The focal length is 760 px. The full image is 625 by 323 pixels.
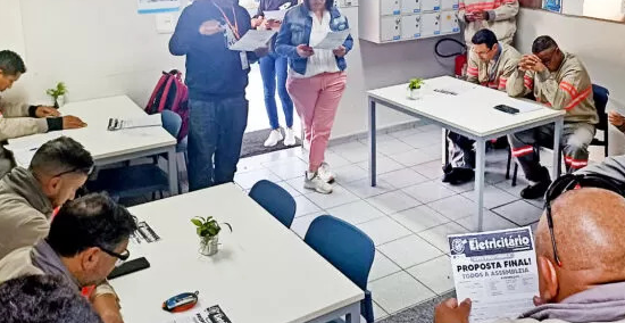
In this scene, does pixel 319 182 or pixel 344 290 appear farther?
pixel 319 182

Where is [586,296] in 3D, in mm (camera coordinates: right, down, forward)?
(562, 276, 1523)

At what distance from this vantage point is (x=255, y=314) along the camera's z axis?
2788 millimetres

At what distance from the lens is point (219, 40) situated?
5.22 metres

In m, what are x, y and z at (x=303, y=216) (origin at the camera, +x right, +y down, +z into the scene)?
(-0.06, 0.41, 5.59)

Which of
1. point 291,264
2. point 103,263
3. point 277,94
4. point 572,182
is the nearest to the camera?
point 572,182

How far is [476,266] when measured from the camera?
6.20 feet

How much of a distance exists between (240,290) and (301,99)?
321 centimetres

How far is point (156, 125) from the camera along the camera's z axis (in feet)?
16.8

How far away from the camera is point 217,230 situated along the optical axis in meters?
3.23

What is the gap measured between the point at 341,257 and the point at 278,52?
2.83 meters

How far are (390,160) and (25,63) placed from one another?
3.05 meters

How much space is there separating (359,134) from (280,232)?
3.96 metres

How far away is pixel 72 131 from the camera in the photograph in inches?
200

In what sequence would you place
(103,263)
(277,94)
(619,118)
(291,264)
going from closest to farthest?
1. (103,263)
2. (291,264)
3. (619,118)
4. (277,94)

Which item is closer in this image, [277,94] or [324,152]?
[324,152]

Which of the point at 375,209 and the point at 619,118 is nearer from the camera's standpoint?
the point at 619,118

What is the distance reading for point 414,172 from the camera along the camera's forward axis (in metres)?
6.41

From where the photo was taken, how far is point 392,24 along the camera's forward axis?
6859 mm

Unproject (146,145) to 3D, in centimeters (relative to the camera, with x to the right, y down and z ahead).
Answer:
(-103, -10, 477)

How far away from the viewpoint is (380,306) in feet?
14.3

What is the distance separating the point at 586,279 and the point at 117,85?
16.3 ft

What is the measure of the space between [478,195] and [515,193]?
0.93m
